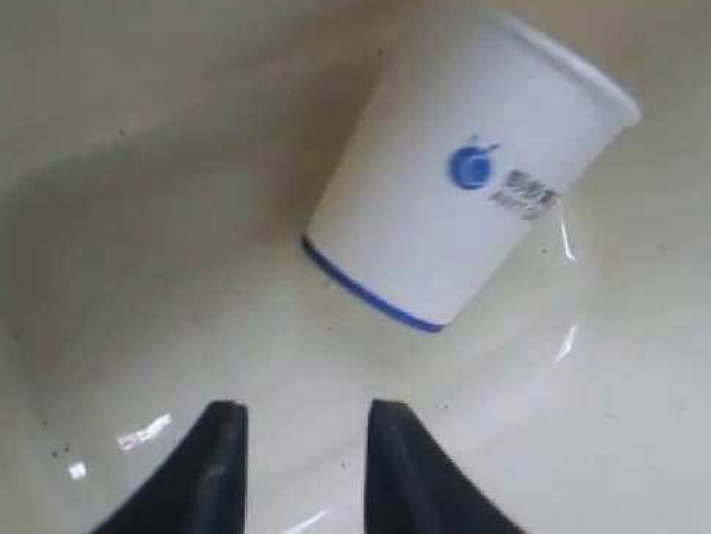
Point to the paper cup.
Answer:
(463, 181)

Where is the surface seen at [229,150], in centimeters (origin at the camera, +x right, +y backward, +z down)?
(-4.0, -22.9, -3.7)

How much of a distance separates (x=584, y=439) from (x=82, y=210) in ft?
0.656

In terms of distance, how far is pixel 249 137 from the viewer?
0.232m

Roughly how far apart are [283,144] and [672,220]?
13.7cm

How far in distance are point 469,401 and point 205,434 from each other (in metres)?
0.185

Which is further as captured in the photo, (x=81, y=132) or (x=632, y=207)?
(x=632, y=207)

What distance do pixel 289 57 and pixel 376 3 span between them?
1.20 inches

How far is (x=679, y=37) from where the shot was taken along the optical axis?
0.750ft

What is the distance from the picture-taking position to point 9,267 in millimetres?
200

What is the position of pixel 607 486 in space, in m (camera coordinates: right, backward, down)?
(0.094, -0.279, 0.082)

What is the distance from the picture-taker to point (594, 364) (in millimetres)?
287

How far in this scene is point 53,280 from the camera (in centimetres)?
20.6

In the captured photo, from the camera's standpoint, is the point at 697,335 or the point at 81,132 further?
the point at 697,335

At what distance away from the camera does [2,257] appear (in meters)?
0.199

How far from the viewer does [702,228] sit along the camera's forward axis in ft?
0.821

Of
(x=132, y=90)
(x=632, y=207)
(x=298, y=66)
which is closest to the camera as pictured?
(x=132, y=90)

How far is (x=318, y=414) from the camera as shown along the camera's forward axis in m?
0.244
